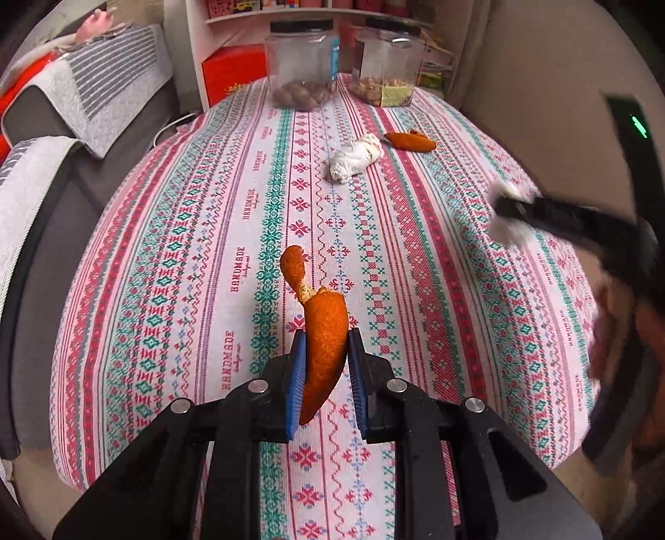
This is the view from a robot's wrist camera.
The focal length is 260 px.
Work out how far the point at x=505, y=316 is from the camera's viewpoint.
around 7.1 inches
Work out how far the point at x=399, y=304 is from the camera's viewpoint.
around 7.2 inches
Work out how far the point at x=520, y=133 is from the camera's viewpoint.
around 24.5 inches
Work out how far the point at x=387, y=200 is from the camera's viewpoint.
around 9.4 inches
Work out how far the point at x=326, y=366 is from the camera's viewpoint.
around 4.1 inches
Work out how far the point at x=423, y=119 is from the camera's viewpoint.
around 13.4 inches
